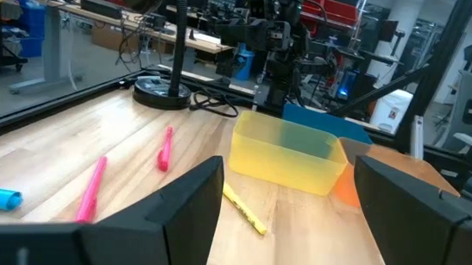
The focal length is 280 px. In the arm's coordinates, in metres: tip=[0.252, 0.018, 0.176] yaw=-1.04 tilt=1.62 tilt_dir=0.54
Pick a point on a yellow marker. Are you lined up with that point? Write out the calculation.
Yellow marker: at (230, 195)
Going straight down, the gripper lands: below the image
Offset right in the image ~ -0.015 m
Offset up in the image ~ 0.234 m
Image right, in the arm's axes = (cos(yaw), sin(yaw)) = (cos(-1.04), sin(-1.04)) = (0.506, -0.862)
Image up, in the arm's axes = (-sin(yaw), cos(yaw)) = (0.862, 0.506)
Move = offset right * image right + offset up * image up = -0.015 * (0.506, -0.862) + 0.234 * (0.862, 0.506) = (0.194, 0.131) m
New position = tip + move = (0.252, 0.018) + (0.194, 0.131) = (0.446, 0.149) m
Length of the move = sqrt(0.194**2 + 0.131**2) = 0.234 m
Lined up (within 0.02 m)? 0.234 >= 0.02, so no
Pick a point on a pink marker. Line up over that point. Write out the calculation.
Pink marker: at (86, 211)
Going straight down, the gripper lands: below the image
Offset right in the image ~ -0.156 m
Offset up in the image ~ 0.149 m
Image right, in the arm's axes = (cos(yaw), sin(yaw)) = (cos(-1.04), sin(-1.04)) = (0.506, -0.862)
Image up, in the arm's axes = (-sin(yaw), cos(yaw)) = (0.862, 0.506)
Move = offset right * image right + offset up * image up = -0.156 * (0.506, -0.862) + 0.149 * (0.862, 0.506) = (0.050, 0.210) m
New position = tip + move = (0.252, 0.018) + (0.050, 0.210) = (0.302, 0.228) m
Length of the move = sqrt(0.050**2 + 0.210**2) = 0.216 m
Lined up already (within 0.02 m)? 0.216 >= 0.02, so no
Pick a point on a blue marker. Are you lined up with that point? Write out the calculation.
Blue marker: at (3, 199)
Going straight down, the gripper lands: below the image
Offset right in the image ~ -0.228 m
Offset up in the image ~ 0.134 m
Image right, in the arm's axes = (cos(yaw), sin(yaw)) = (cos(-1.04), sin(-1.04)) = (0.506, -0.862)
Image up, in the arm's axes = (-sin(yaw), cos(yaw)) = (0.862, 0.506)
Move = offset right * image right + offset up * image up = -0.228 * (0.506, -0.862) + 0.134 * (0.862, 0.506) = (0.000, 0.264) m
New position = tip + move = (0.252, 0.018) + (0.000, 0.264) = (0.252, 0.282) m
Length of the move = sqrt(0.000**2 + 0.264**2) = 0.264 m
Lined up (within 0.02 m)? 0.264 >= 0.02, so no
